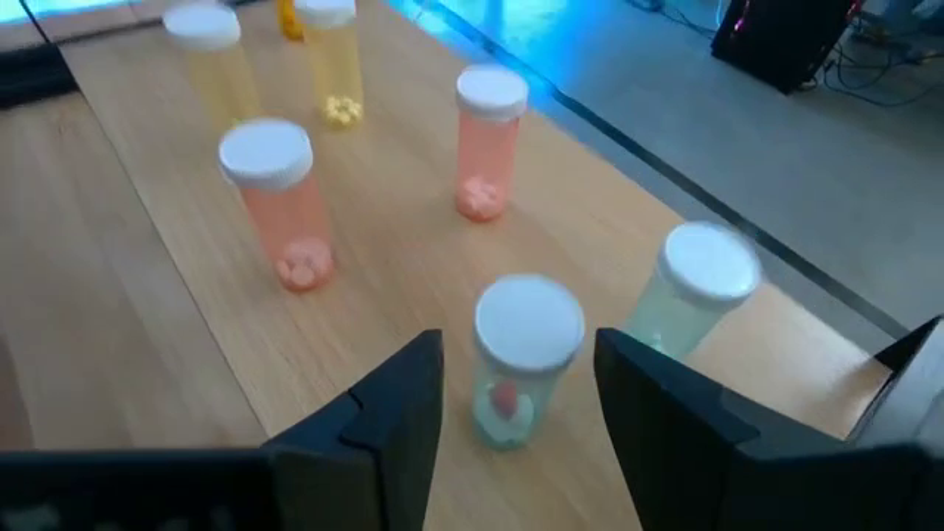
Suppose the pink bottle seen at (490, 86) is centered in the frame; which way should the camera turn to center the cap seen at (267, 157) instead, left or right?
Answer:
left
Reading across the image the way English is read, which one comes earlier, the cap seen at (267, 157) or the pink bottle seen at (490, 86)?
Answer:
the cap
